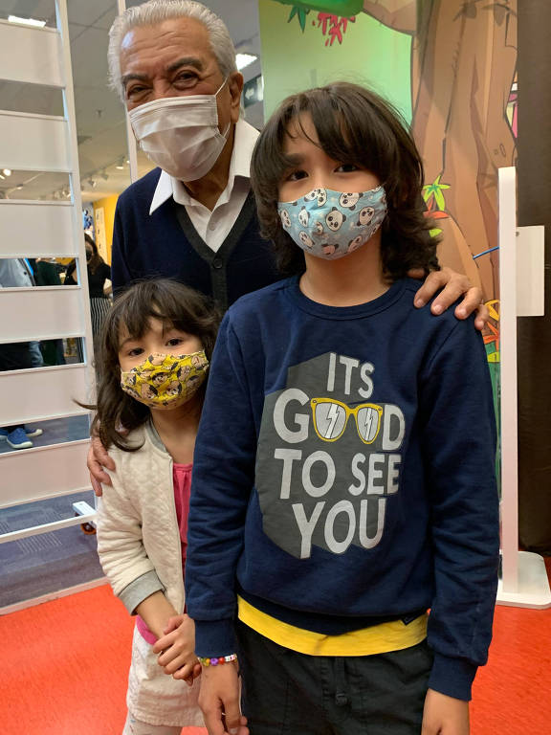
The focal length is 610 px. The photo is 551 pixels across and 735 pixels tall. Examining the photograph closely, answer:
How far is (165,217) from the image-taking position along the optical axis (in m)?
1.34

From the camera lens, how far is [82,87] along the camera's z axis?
2.70 m

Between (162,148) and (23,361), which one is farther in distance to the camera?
(23,361)

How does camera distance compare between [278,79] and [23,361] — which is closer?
[23,361]

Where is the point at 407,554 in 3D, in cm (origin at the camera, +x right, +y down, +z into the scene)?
(18, 25, 81)

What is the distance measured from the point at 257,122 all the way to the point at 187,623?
597 cm

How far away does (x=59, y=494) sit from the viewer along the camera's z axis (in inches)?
106

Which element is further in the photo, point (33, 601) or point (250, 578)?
point (33, 601)

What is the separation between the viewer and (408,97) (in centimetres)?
289

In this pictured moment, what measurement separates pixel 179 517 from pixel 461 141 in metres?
2.33

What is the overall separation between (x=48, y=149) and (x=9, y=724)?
6.94 feet

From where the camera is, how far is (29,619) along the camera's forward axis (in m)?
2.35

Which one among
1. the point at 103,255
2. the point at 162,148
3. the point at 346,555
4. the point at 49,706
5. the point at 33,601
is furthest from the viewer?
the point at 103,255

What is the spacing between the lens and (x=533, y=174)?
7.93 ft

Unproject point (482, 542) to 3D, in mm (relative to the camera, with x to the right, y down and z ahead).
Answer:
(267, 225, 780)

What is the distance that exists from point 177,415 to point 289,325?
411 mm

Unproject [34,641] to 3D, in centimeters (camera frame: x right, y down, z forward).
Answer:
(-87, 100, 220)

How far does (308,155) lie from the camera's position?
81cm

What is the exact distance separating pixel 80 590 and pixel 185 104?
6.72 ft

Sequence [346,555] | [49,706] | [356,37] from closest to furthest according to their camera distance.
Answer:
[346,555] → [49,706] → [356,37]

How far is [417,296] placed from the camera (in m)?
0.83

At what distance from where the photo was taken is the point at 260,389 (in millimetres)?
874

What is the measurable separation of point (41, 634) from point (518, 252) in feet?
7.38
